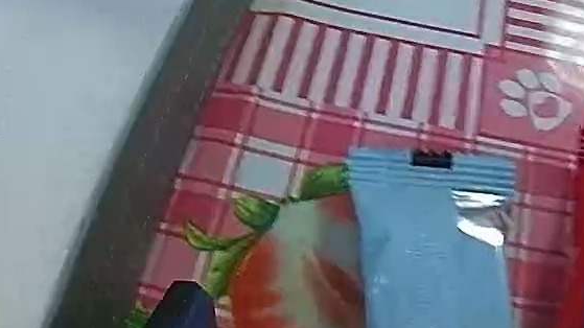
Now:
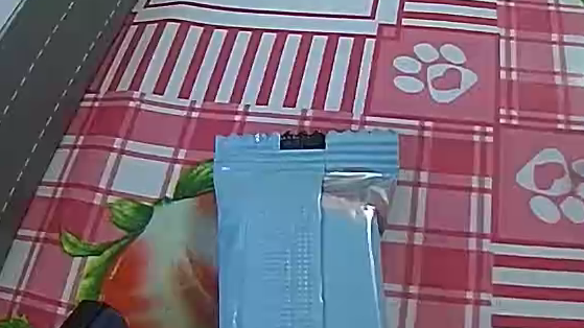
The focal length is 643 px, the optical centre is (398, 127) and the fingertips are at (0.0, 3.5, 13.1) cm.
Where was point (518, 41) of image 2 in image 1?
out of view
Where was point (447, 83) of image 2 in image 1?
[547, 111]
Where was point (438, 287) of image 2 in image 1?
[537, 298]
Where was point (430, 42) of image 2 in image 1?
[531, 68]
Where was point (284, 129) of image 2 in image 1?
[408, 142]
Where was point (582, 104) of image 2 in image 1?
out of view
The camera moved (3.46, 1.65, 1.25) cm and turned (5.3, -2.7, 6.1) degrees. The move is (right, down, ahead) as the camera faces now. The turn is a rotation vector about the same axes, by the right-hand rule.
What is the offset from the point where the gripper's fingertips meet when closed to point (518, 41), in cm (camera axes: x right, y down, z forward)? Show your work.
Same point in image 1: out of view, so can't triangulate
Depth: about 15.8 cm
Right of the camera = (x - centre x) * depth / focal length = (518 - 398) * 15.8 / 643 = 2.9 cm
Down from the camera = (y - centre y) * depth / focal length = (41 - 127) * 15.8 / 643 = -2.1 cm
Offset = (right, down, depth) - fingertips = (2.9, -2.1, 15.8) - (0.0, 3.5, 13.1) = (2.9, -5.6, 2.7) cm
Between the fingers? no
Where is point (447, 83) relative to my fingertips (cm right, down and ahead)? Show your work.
Same point in image 1: (547, 111)
Lens distortion: small
Corrected for the turn = (547, 111) rotated by (-5.3, 2.7, -6.1) degrees = (580, 153)
Disparity in x = 580 - 447 = 133 px
Pixels from centre = 580 - 398 = 182 px
Depth = (focal length * move right - pixels from centre * move ahead) / disparity = (643 * 3.46 - 182 * 1.25) / 133 = (2224.78 - 227.5) / 133 = 1997.28 / 133 = 15.0 cm
Right of the camera = (x - centre x) * depth / focal length = (447 - 398) * 15.0 / 643 = 1.1 cm
Down from the camera = (y - centre y) * depth / focal length = (83 - 127) * 15.0 / 643 = -1.0 cm
Offset = (right, down, depth) - fingertips = (1.1, -1.0, 15.0) - (0.0, 3.5, 13.1) = (1.1, -4.5, 1.9) cm
Between the fingers? no
